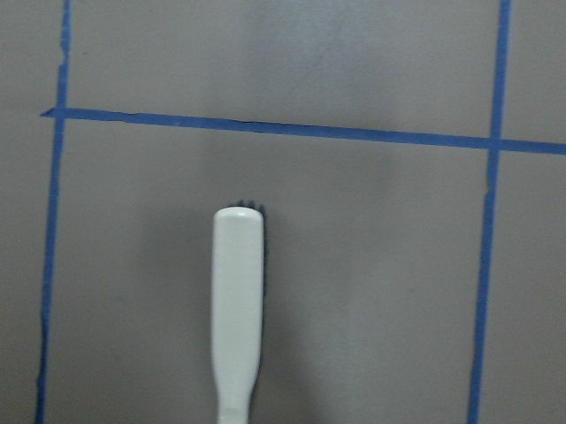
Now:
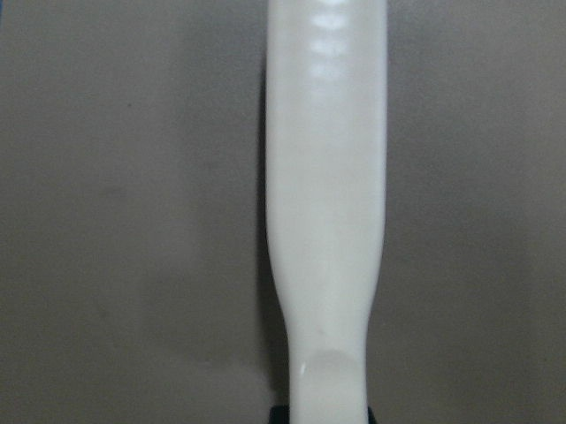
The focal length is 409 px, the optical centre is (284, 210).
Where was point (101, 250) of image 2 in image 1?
[122, 327]
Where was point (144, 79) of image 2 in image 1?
[140, 241]
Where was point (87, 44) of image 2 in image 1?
[111, 224]
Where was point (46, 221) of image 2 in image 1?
[94, 313]
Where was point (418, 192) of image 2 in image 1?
[277, 296]
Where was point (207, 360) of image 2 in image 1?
[175, 380]
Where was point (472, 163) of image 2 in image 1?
[303, 282]
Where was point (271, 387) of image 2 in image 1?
[207, 393]
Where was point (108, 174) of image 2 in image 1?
[124, 289]
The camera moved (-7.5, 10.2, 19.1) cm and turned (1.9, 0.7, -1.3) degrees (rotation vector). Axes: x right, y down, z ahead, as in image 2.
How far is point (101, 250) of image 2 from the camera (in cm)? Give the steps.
Match in image 1: (122, 327)
Lens distortion: small
Without the rotation = (122, 327) rotated by (-1.9, -0.7, 1.3) degrees = (112, 339)
Disparity in y = 339 - 250 = 89 px
Pixels from centre = 339 - 210 = 129 px
Depth = (focal length * move down - pixels from centre * move ahead) / disparity = (409 * 10.2 - 129 * 19.1) / 89 = (4171.8 - 2463.9) / 89 = 1707.9 / 89 = 19.2 cm
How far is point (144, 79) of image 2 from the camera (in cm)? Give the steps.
Match in image 1: (140, 241)
Lens distortion: small
Without the rotation = (140, 241) rotated by (-1.9, -0.7, 1.3) degrees = (133, 251)
Disparity in y = 251 - 79 = 172 px
Pixels from centre = 251 - 210 = 41 px
Depth = (focal length * move down - pixels from centre * move ahead) / disparity = (409 * 10.2 - 41 * 19.1) / 172 = (4171.8 - 783.1) / 172 = 3388.7 / 172 = 19.7 cm
